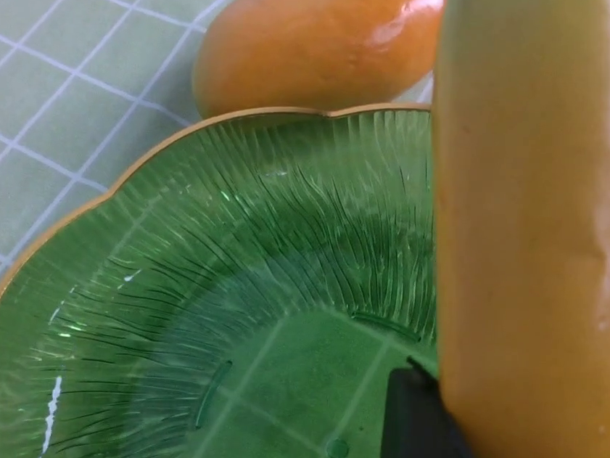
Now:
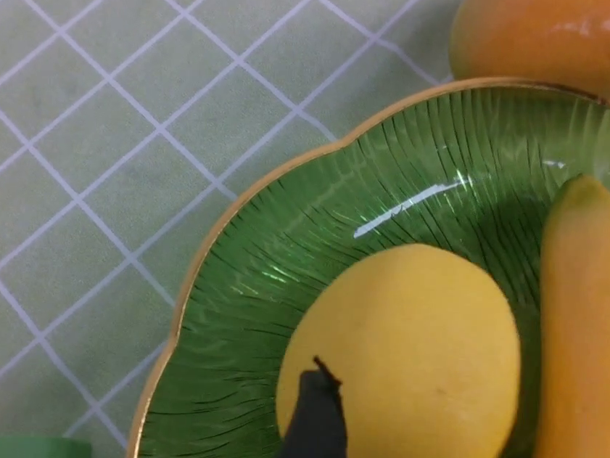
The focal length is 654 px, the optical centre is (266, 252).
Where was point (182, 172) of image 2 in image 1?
out of view
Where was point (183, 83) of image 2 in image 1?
out of view
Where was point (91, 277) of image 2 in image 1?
out of view
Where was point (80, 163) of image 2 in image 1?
out of view
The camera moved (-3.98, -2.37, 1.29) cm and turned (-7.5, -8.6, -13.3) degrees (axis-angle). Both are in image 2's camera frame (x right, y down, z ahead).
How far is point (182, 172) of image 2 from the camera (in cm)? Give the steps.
In image 1: out of view, so can't triangulate
Depth by eye ≈ 27.3 cm
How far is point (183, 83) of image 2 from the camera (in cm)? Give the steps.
In image 1: out of view, so can't triangulate
Depth by eye ≈ 29.0 cm
